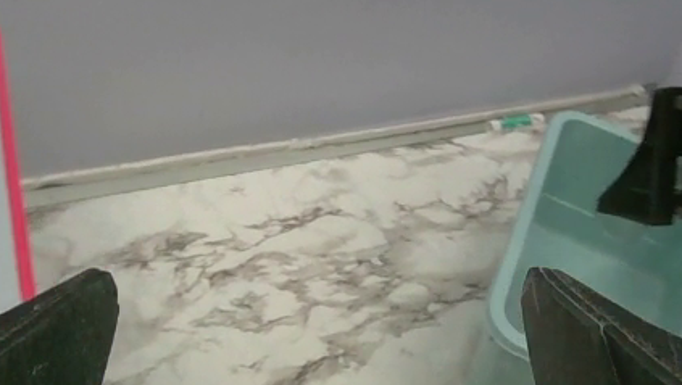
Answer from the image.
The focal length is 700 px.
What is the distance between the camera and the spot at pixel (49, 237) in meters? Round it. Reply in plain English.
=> 0.66 metres or so.
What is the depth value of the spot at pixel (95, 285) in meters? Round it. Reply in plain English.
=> Somewhere near 0.14 metres.
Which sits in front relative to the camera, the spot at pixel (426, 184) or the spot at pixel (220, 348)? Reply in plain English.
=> The spot at pixel (220, 348).
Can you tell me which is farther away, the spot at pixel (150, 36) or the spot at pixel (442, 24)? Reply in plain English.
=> I'd go with the spot at pixel (442, 24).
